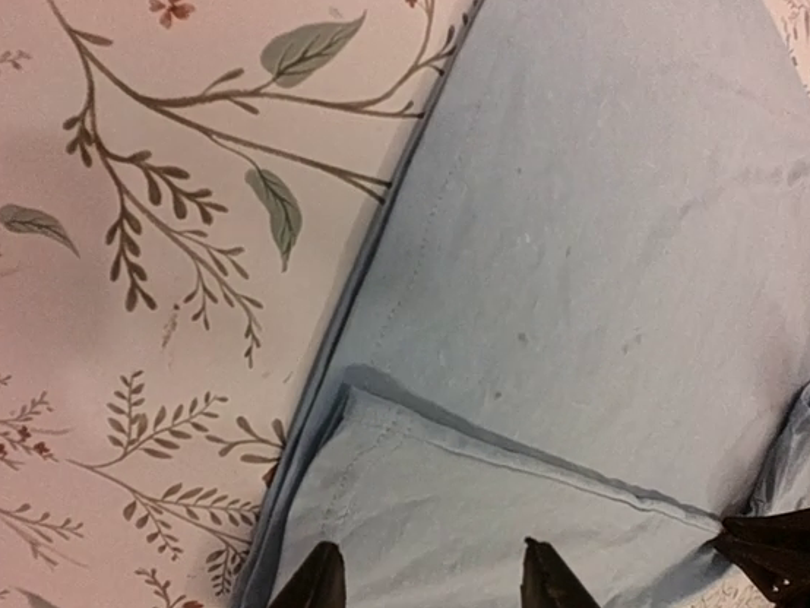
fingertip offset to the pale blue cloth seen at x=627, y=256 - 0.079 m to the right / 0.024 m up / 0.123 m forward
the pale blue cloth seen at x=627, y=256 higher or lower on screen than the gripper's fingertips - higher
